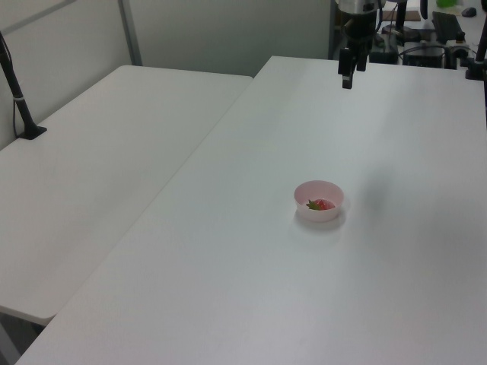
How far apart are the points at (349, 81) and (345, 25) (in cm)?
12.4
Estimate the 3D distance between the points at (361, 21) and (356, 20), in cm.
1.1
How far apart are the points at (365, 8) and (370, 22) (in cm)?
3.9
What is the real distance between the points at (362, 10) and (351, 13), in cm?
2.2
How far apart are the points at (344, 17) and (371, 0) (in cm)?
6.7
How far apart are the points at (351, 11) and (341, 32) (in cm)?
6.5
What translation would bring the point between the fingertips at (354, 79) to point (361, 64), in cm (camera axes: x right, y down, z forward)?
2.0, -4.0, 1.6
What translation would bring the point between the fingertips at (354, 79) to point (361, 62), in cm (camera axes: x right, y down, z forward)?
2.0, -4.3, 1.3
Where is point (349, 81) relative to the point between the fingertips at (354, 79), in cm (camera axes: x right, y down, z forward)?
-2.2, 1.6, -4.8
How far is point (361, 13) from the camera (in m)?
0.953
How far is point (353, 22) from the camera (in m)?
0.984
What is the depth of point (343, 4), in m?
0.962
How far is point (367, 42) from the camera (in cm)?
104.1
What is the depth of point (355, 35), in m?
0.992
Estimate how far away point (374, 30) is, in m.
1.000
